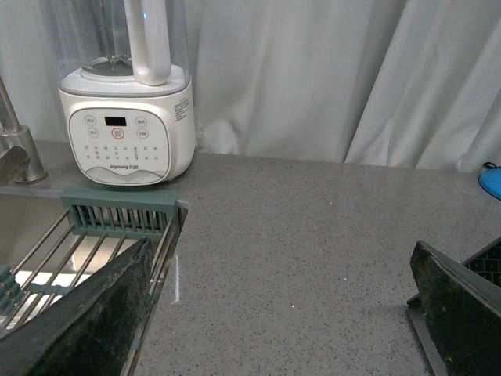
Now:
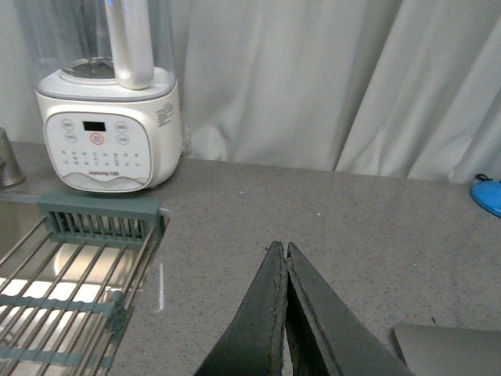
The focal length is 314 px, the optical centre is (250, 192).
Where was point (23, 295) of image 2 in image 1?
[52, 284]
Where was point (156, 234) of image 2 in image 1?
[174, 225]
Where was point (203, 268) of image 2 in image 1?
[223, 254]
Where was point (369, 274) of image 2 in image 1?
[382, 258]
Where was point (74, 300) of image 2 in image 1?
hidden
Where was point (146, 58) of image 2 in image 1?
[164, 55]
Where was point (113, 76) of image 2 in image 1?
[132, 73]
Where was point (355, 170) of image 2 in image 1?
[365, 161]
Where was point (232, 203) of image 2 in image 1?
[246, 194]
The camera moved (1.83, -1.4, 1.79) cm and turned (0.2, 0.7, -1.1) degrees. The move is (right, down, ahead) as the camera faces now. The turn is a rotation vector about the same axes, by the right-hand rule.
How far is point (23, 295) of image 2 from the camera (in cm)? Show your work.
Same point in image 1: (52, 284)
Lens distortion: small
Corrected for the turn = (52, 284) rotated by (-0.2, -0.7, 1.1) degrees = (45, 282)
Shift in x = 45 - 23 = 22 px
Pixels from centre = 45 - 250 = -205 px
Depth = (focal length * move right - pixels from centre * move ahead) / shift = (314 * 1.83 - (-205) * 1.79) / 22 = (574.62 - (-366.95)) / 22 = 941.57 / 22 = 42.8 cm
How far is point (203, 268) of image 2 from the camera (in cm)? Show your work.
Same point in image 1: (223, 254)
Lens distortion: small
Corrected for the turn = (223, 254) rotated by (-0.2, -0.7, 1.1) degrees = (218, 255)
Shift in x = 218 - 203 = 15 px
Pixels from centre = 218 - 250 = -32 px
Depth = (focal length * move right - pixels from centre * move ahead) / shift = (314 * 1.83 - (-32) * 1.79) / 15 = (574.62 - (-57.28)) / 15 = 631.9 / 15 = 42.1 cm
